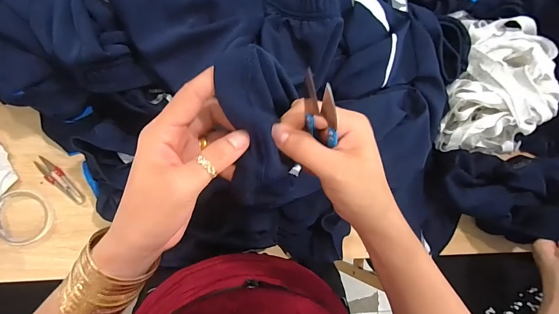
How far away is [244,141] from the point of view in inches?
8.13

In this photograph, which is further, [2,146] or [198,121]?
[2,146]

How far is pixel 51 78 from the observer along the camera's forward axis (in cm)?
38.9

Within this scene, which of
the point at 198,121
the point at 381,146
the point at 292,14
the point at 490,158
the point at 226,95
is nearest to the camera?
the point at 226,95

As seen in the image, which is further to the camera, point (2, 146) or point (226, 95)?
point (2, 146)

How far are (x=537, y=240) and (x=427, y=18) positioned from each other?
15.72 inches

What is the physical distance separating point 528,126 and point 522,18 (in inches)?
6.78

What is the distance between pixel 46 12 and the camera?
0.344m

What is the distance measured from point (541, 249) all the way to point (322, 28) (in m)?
0.484

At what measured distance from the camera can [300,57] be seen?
15.24 inches

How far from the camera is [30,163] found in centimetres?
50.4

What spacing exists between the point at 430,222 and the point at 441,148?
0.140 meters

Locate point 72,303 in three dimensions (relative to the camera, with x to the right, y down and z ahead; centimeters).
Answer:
(-15.4, 10.8, 22.6)

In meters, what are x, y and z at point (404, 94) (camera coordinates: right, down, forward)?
(0.193, -0.096, 0.472)

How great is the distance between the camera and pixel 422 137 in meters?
0.468

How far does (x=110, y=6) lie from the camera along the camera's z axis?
13.84 inches

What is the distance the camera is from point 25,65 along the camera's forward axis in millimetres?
374

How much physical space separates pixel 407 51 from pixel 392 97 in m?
0.081

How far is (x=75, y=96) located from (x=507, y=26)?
66.4 centimetres

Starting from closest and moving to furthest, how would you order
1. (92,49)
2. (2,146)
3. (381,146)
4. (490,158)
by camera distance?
(92,49), (381,146), (2,146), (490,158)

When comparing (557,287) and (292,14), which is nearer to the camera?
(292,14)

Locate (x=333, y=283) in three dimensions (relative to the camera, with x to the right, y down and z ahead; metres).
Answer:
(0.103, 0.240, 0.586)

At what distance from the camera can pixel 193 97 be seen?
0.638 ft
